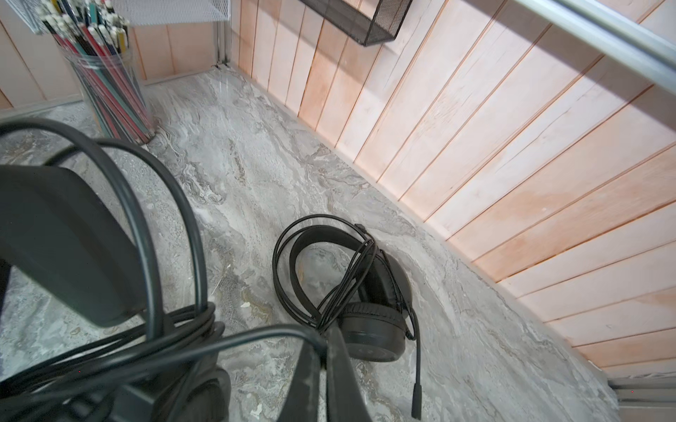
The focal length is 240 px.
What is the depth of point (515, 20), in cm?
34.1
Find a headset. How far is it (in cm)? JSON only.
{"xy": [371, 320], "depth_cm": 28.7}
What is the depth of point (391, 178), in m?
0.579
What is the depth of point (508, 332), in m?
0.455
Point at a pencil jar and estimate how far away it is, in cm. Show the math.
Location: (111, 87)
Endpoints: (87, 103), (137, 79)
Apparent size = √((137 − 87)² + (103 − 79)²) = 55 px
Real size ≈ 8.3 cm
Depth = focal length × real size ÷ apparent size = 240 × 8.3 ÷ 55 = 36.2 cm
